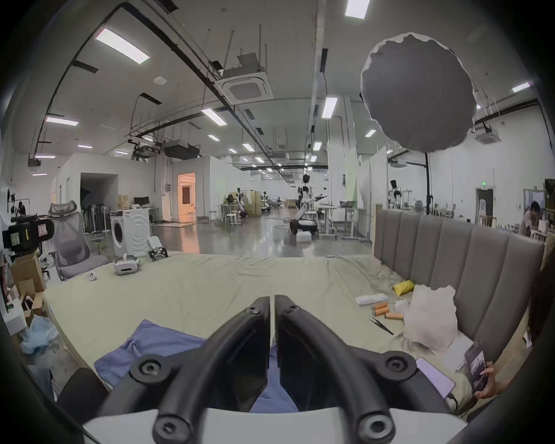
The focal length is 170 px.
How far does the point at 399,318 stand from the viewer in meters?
0.457

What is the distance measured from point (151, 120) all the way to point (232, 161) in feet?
15.133

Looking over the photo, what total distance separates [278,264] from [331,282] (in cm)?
39.0

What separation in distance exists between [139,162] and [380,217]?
342.48 inches

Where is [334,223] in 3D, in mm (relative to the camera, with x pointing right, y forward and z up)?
(1803, 5206, -59)

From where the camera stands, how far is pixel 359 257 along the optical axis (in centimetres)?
112.1

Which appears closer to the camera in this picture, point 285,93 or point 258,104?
point 285,93

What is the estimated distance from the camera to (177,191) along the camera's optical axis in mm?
6928

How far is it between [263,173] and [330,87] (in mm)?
4702

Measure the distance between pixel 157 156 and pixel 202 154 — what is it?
226.7 cm

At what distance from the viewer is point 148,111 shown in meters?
4.910

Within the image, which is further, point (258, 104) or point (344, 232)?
point (258, 104)

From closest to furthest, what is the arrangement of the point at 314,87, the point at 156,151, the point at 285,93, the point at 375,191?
1. the point at 375,191
2. the point at 314,87
3. the point at 285,93
4. the point at 156,151

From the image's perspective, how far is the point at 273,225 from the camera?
5856 millimetres

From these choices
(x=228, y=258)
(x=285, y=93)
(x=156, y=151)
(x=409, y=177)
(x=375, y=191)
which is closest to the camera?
(x=228, y=258)

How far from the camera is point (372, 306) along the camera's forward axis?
0.564m

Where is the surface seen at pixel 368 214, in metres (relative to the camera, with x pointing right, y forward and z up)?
(1.993, 3.393, 0.177)

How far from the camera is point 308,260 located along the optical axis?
45.71 inches

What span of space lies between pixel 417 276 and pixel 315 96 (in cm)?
560.2

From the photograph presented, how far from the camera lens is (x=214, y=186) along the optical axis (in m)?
6.993

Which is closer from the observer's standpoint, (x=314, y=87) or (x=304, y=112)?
(x=314, y=87)

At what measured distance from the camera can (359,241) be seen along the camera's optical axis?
11.319ft

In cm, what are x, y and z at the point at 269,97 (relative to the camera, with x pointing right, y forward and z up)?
(-16.2, 321.8, 283.9)
